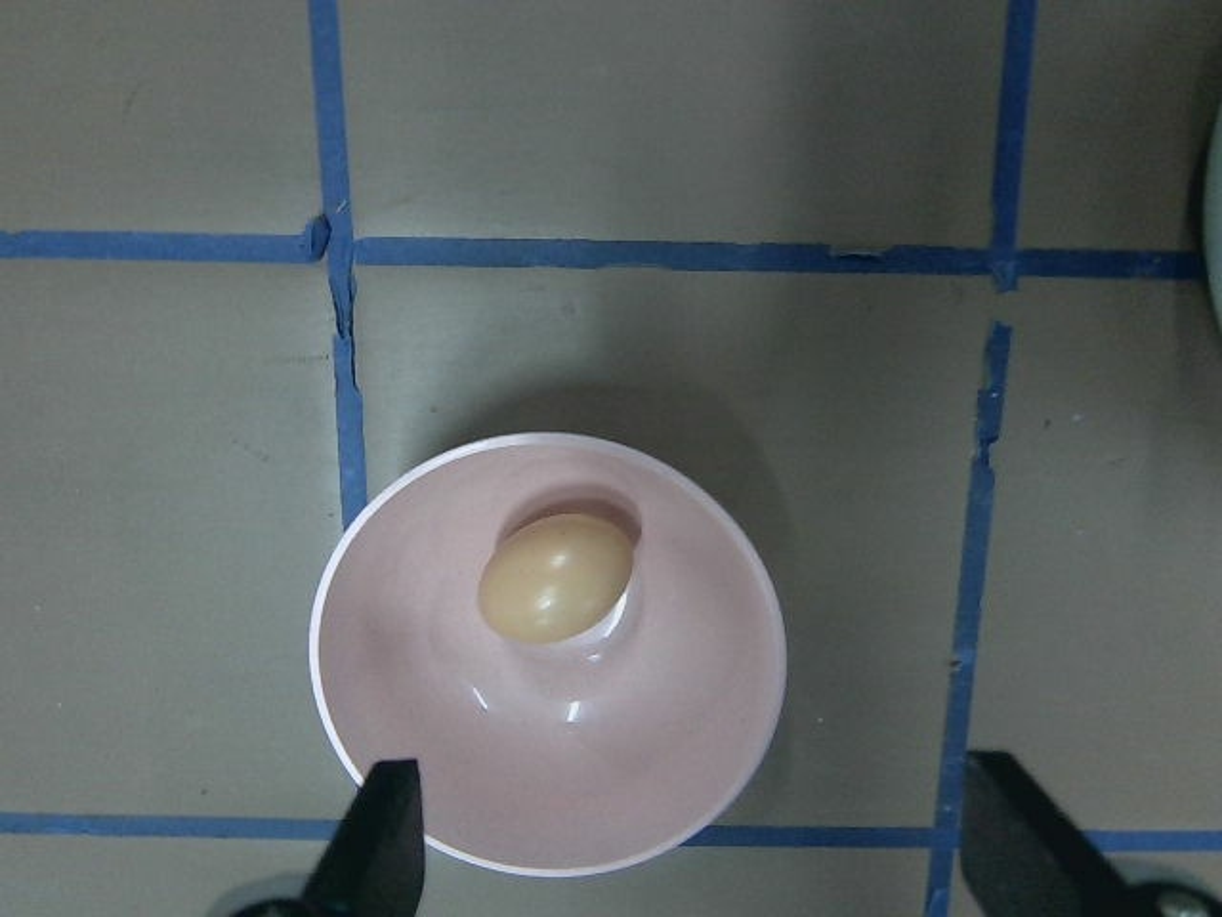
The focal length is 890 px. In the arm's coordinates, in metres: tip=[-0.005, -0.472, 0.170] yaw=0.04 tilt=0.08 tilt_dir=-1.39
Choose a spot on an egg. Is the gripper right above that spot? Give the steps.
Egg: pixel (558, 574)
Going straight down, the gripper lands at: (647, 531)
Offset right in the picture ≈ -0.031 m
Offset up in the picture ≈ -0.008 m
Picture right, in the arm's axes = (cos(yaw), sin(yaw)) = (cos(0.04), sin(0.04)) = (0.999, 0.040)
Picture up, in the arm's axes = (-sin(yaw), cos(yaw)) = (-0.040, 0.999)
Move = offset right × picture right + offset up × picture up = -0.031 × (0.999, 0.040) + (-0.008) × (-0.040, 0.999) = (-0.031, -0.009) m
Goal = tip + move = (-0.005, -0.472) + (-0.031, -0.009) = (-0.036, -0.481) m
Distance to move = √((-0.031)² + (-0.009)²) = 0.032 m
Lined up (within 0.02 m)? 0.032 ≥ 0.02, so no
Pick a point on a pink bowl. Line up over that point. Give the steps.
Pink bowl: pixel (575, 763)
Going straight down, the gripper lands at: (647, 531)
Offset right in the picture ≈ -0.028 m
Offset up in the picture ≈ -0.082 m
Picture right, in the arm's axes = (cos(yaw), sin(yaw)) = (cos(0.04), sin(0.04)) = (0.999, 0.040)
Picture up, in the arm's axes = (-sin(yaw), cos(yaw)) = (-0.040, 0.999)
Move = offset right × picture right + offset up × picture up = -0.028 × (0.999, 0.040) + (-0.082) × (-0.040, 0.999) = (-0.025, -0.083) m
Goal = tip + move = (-0.005, -0.472) + (-0.025, -0.083) = (-0.030, -0.555) m
Distance to move = √((-0.025)² + (-0.083)²) = 0.087 m
Already lined up (within 0.02 m)? 0.087 ≥ 0.02, so no
